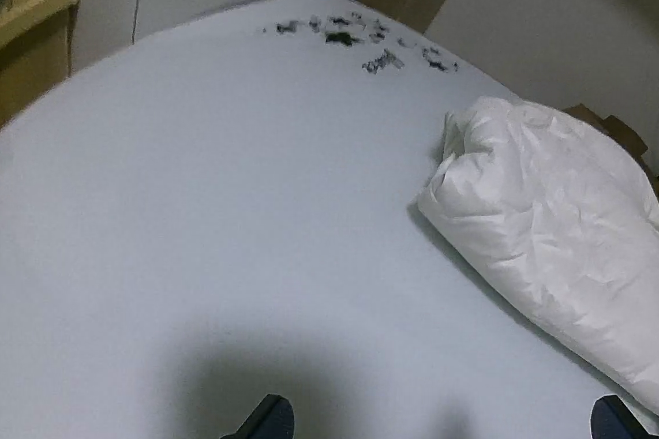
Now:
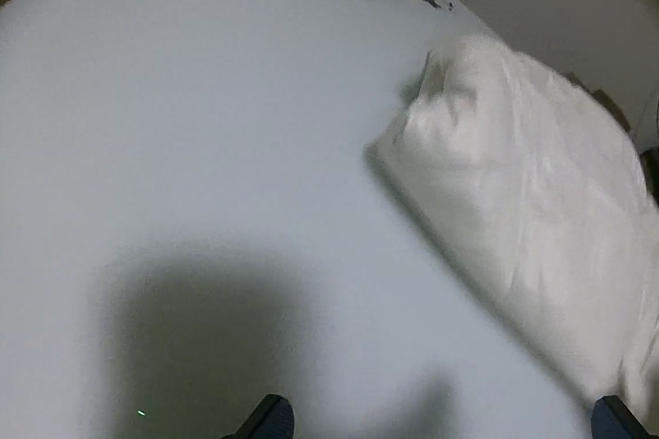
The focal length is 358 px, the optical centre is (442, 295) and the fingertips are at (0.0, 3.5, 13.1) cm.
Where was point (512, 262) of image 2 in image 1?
[538, 286]
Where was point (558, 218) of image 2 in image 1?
[574, 243]
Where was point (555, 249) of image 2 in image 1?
[574, 270]
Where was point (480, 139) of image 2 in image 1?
[500, 187]
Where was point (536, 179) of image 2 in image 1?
[546, 214]
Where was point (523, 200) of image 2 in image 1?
[537, 233]
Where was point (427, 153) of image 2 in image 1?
[463, 204]
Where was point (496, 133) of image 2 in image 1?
[511, 181]
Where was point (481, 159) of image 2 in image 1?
[502, 204]
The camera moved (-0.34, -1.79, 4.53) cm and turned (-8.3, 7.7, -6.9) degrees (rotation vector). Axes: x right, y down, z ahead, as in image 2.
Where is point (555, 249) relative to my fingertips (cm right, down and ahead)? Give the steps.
In image 1: (574, 270)
Lens distortion: too large to triangulate
Depth ~ 22.2 cm
Right of the camera ~ 7.3 cm
Down from the camera ~ -3.0 cm
From the fingertips = (right, down, depth) - fingertips = (7.3, -3.0, 22.2) - (0.0, 3.5, 13.1) = (7.3, -6.5, 9.1) cm
Would the fingertips close on that exact spot? no
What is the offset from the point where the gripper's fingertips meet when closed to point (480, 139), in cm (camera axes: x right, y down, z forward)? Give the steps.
In image 1: (500, 187)
Lens distortion: small
Without the rotation = (500, 187) rotated by (8.3, -7.7, 6.9) degrees = (469, 135)
Disparity in x = 469 - 480 = -11 px
Pixels from centre = 469 - 442 = 27 px
Depth = (focal length * move right - pixels from centre * move ahead) / disparity = (358 * (-0.34) - 27 * 4.53) / (-11) = (-121.72 - 122.31) / (-11) = -244.03 / (-11) = 22.2 cm
Right of the camera ~ 2.6 cm
Down from the camera ~ -10.4 cm
From the fingertips = (right, down, depth) - fingertips = (2.6, -10.4, 22.2) - (0.0, 3.5, 13.1) = (2.6, -13.9, 9.1) cm
Would the fingertips close on that exact spot? no
